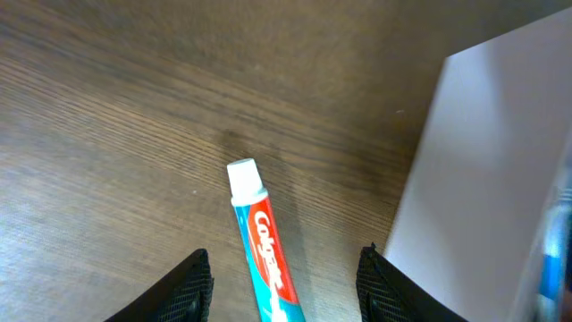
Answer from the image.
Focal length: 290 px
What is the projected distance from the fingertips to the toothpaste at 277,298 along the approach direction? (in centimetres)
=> 4.0cm more.
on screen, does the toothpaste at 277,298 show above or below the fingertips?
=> The toothpaste at 277,298 appears below the fingertips in the photo.
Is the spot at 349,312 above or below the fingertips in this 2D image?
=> The spot at 349,312 appears below the fingertips in the 2D image.
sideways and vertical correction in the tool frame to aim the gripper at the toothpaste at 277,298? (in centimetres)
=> Move the gripper 0.4cm to the left and 6.6cm down.
